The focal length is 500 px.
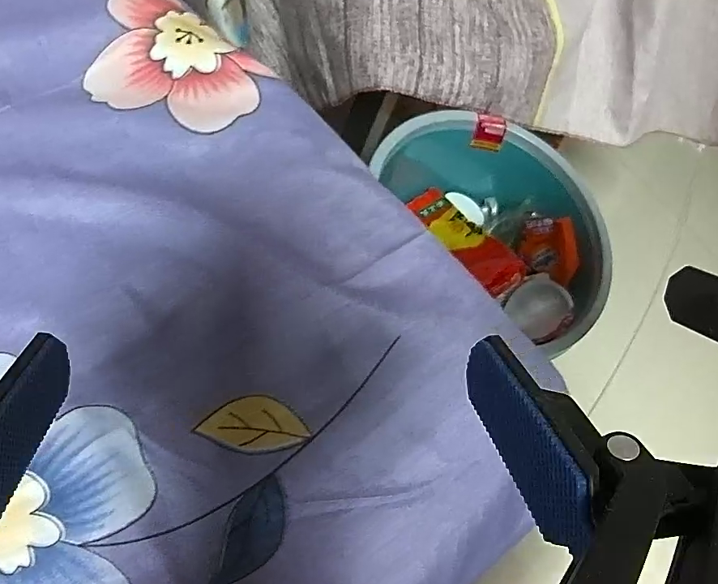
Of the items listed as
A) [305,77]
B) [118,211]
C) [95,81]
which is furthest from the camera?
[305,77]

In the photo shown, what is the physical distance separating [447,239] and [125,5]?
13.32 inches

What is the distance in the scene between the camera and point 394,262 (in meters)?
0.28

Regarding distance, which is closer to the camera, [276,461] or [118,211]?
[276,461]

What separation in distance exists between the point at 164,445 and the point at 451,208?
1.187ft

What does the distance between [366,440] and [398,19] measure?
392 millimetres

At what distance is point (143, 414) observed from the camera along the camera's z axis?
21.4cm

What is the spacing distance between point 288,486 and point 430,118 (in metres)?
0.33

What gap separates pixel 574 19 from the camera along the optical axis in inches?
19.19

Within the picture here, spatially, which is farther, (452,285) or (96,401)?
(452,285)

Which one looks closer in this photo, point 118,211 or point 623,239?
point 118,211

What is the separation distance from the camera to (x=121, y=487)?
0.649 ft

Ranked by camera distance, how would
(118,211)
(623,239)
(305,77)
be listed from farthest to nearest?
(623,239) > (305,77) > (118,211)

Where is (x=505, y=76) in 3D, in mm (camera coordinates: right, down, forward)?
(157, -209, 458)

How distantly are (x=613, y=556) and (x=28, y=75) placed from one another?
1.301 feet

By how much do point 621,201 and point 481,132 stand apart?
2.678 ft

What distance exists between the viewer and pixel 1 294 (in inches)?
8.59

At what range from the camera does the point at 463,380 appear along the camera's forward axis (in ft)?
0.84

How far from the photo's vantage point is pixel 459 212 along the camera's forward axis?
0.47 meters

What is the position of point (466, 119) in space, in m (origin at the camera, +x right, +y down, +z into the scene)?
(0.104, -0.154, 0.435)

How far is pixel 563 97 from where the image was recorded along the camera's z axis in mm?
534

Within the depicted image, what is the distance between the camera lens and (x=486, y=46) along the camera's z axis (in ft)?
1.48

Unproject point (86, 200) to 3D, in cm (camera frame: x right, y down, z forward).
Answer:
(-15.6, -4.9, 25.1)
